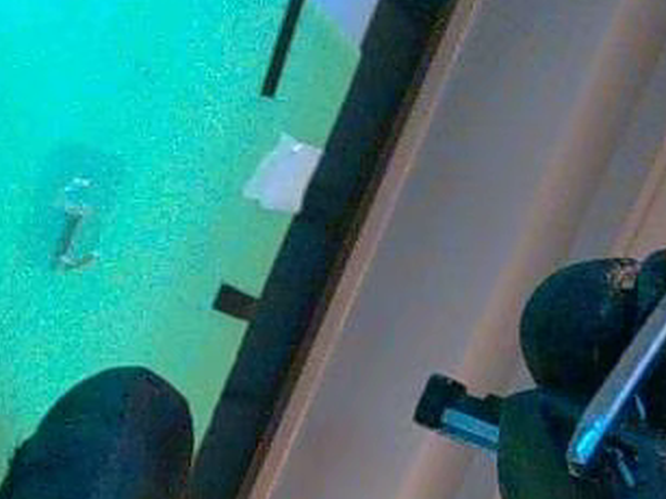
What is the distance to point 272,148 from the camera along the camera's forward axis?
22.08 inches

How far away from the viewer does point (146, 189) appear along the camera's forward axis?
441mm

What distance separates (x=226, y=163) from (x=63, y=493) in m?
0.45

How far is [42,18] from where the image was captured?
0.33m

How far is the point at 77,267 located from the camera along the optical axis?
407 mm

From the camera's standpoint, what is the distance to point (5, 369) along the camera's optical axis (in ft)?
1.26

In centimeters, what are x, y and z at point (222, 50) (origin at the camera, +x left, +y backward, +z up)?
(5.8, -46.4, 10.1)

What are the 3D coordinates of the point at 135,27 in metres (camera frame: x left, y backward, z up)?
(0.085, -0.384, 0.095)

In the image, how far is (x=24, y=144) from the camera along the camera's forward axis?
1.124ft

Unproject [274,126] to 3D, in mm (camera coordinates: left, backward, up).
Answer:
(37, -551, 74)

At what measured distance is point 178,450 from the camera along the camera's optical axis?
0.279ft

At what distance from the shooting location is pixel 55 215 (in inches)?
14.91

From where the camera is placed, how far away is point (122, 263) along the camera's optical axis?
1.465ft
